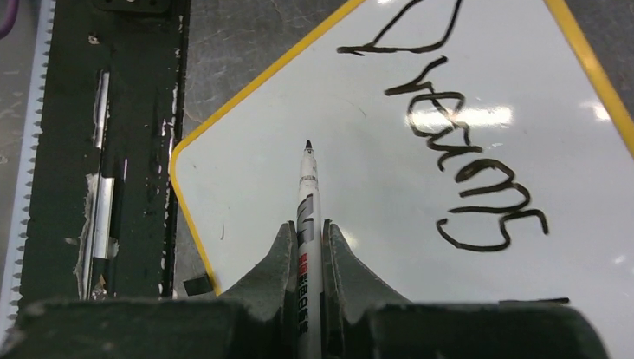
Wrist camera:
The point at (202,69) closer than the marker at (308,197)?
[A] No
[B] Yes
A

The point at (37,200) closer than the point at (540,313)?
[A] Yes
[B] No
B

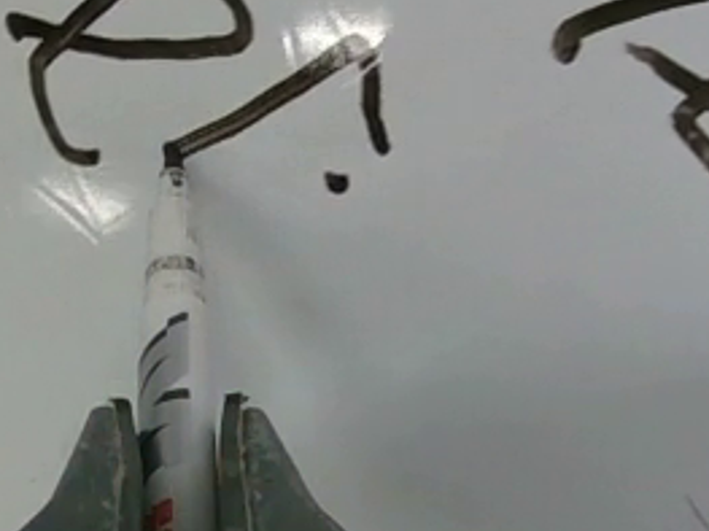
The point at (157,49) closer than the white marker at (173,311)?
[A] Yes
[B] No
B

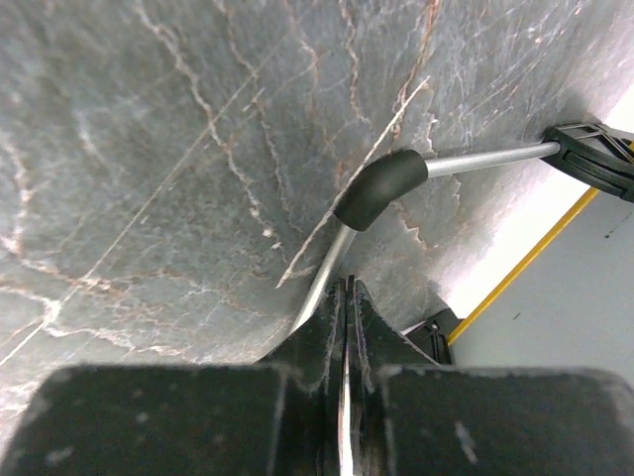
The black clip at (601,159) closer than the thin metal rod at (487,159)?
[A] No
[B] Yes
A

